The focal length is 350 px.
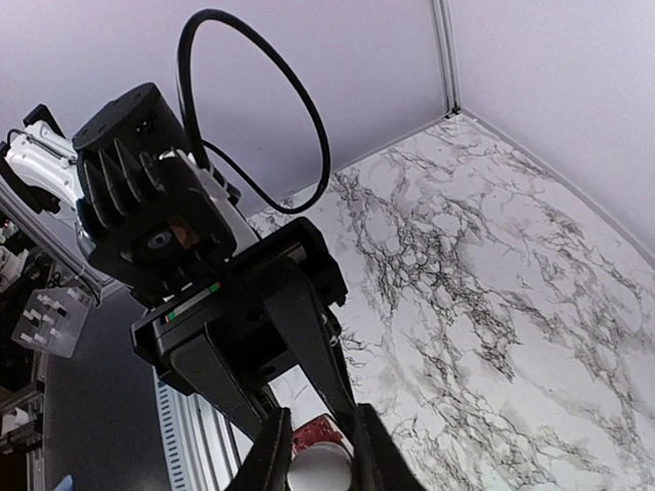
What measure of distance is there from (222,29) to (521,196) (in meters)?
0.623

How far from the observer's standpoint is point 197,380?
12.6cm

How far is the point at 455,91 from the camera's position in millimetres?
795

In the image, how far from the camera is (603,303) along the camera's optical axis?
399 mm

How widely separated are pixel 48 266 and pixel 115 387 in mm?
747

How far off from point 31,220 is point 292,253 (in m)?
0.770

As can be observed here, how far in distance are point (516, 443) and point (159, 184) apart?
1.524 ft

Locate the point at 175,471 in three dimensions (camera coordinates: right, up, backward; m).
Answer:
(-0.224, -0.357, -0.442)

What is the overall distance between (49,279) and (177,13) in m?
0.925

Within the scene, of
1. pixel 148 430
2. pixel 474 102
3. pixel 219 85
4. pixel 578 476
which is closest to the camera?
pixel 578 476

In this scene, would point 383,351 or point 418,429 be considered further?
point 383,351

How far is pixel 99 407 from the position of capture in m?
0.556

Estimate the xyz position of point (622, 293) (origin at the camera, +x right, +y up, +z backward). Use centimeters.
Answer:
(46.1, -7.6, -39.3)

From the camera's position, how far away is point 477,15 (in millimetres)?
567

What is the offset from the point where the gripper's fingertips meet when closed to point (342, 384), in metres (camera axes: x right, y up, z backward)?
(0.008, 0.000, -0.030)

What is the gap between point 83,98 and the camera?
515mm

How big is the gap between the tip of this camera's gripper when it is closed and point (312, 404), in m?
0.406

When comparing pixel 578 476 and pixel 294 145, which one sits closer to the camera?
pixel 578 476

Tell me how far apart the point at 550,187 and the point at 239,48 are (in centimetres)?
63.5

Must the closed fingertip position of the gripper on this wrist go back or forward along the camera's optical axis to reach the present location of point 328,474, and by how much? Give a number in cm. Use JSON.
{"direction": "back", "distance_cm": 1.7}

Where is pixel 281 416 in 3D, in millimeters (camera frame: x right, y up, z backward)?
(-10, -46, -85)

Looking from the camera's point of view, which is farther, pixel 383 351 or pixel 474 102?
pixel 474 102

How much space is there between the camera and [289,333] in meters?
0.133

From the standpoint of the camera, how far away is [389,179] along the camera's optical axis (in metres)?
0.701

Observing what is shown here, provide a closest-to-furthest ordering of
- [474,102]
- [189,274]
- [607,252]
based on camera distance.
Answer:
[189,274] < [607,252] < [474,102]

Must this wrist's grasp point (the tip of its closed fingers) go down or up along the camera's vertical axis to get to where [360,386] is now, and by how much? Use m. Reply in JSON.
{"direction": "down", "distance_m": 0.145}

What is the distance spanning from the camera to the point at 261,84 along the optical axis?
64.1cm
